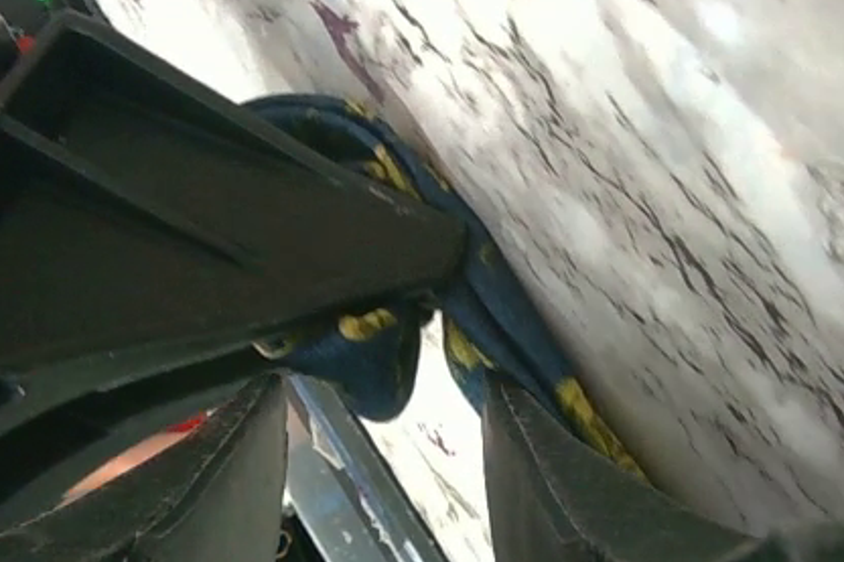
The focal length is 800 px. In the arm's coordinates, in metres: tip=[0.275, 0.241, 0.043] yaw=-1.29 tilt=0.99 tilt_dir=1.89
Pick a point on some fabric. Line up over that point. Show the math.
Fabric: at (494, 327)
Spot straight below the gripper: (508, 316)
Offset right in the picture ≈ 0.004 m
Offset up in the picture ≈ 0.006 m
Picture right, in the arm's axes = (cos(yaw), sin(yaw)) = (cos(-1.29), sin(-1.29)) = (0.277, -0.961)
Picture up, in the arm's axes = (-sin(yaw), cos(yaw)) = (0.961, 0.277)
Move = offset right × picture right + offset up × picture up = 0.004 × (0.277, -0.961) + 0.006 × (0.961, 0.277) = (0.007, -0.002) m
Goal = tip + move = (0.275, 0.241) + (0.007, -0.002) = (0.282, 0.239) m
Distance to move = √(0.007² + (-0.002)²) = 0.007 m
Already lined up (within 0.02 m)? 0.007 < 0.02, so yes
